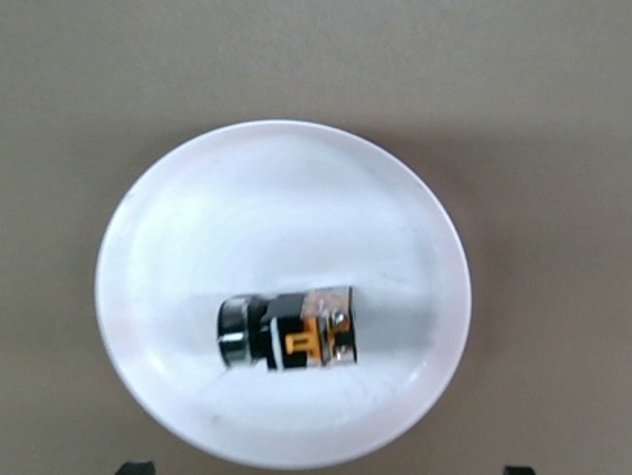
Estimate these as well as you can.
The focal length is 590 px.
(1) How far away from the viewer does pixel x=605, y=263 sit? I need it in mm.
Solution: about 303 mm
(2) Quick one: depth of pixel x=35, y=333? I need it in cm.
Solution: about 33.2 cm
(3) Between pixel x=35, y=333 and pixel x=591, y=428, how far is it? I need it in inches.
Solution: about 12.5 in
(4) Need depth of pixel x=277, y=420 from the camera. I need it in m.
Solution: about 0.336 m
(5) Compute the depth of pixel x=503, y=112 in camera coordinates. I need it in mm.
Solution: about 287 mm
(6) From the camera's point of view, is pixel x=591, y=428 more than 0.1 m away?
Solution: yes
